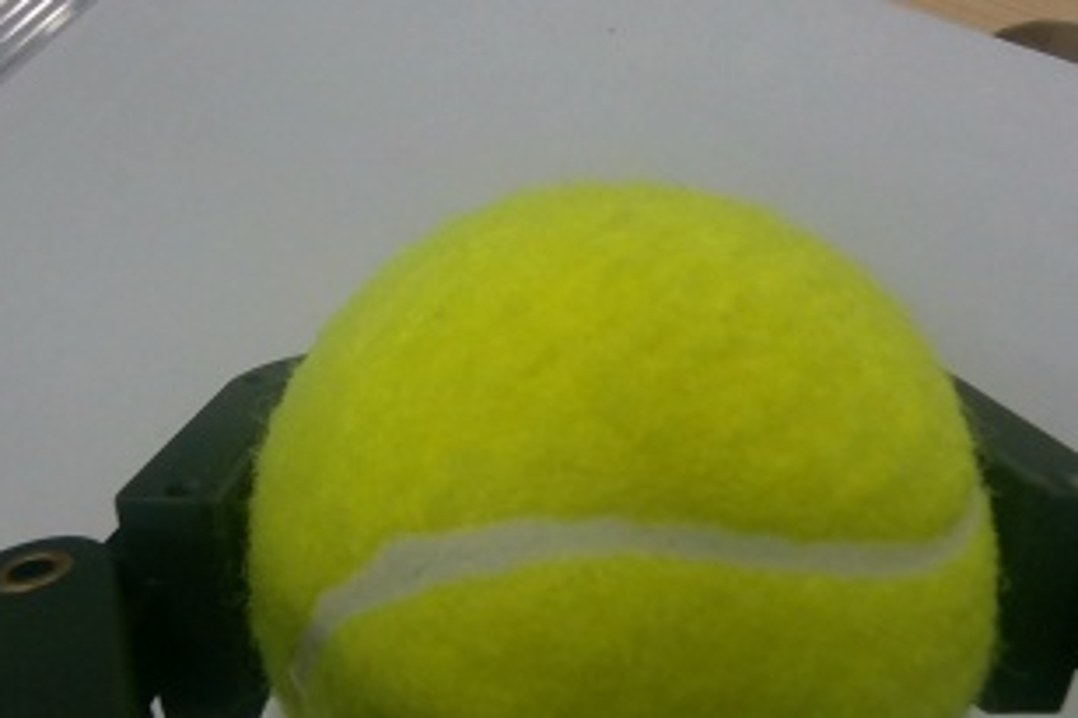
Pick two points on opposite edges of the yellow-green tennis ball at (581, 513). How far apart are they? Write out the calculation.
Actual size ≈ 6.6 cm
Opposite edges: (253, 513), (985, 513)
Apparent size = 985 - 253 = 732 px
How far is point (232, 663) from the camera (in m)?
0.08
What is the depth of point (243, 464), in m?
0.08
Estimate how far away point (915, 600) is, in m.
0.06
